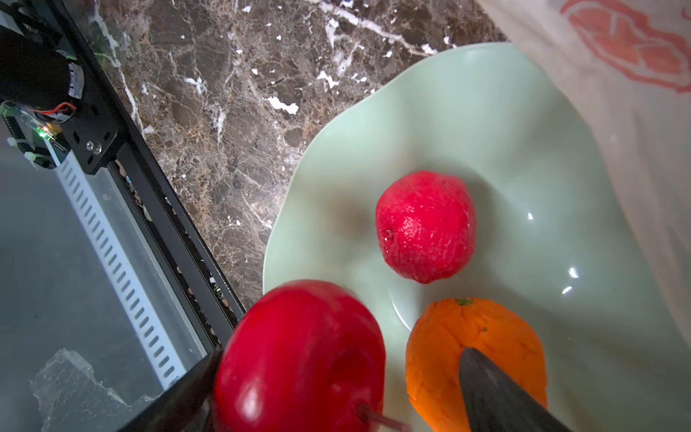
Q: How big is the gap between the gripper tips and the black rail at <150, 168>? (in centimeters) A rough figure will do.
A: 28 cm
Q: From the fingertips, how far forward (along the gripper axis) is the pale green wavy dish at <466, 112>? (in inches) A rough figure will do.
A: 3 in
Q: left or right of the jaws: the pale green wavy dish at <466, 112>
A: right
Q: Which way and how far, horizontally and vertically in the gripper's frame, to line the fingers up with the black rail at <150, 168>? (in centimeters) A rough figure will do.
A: 21 cm to the left, 2 cm up
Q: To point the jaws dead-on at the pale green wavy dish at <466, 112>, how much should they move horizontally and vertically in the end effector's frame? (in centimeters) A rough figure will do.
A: 6 cm to the right, 8 cm up
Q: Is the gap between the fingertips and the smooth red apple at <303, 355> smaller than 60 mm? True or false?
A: true
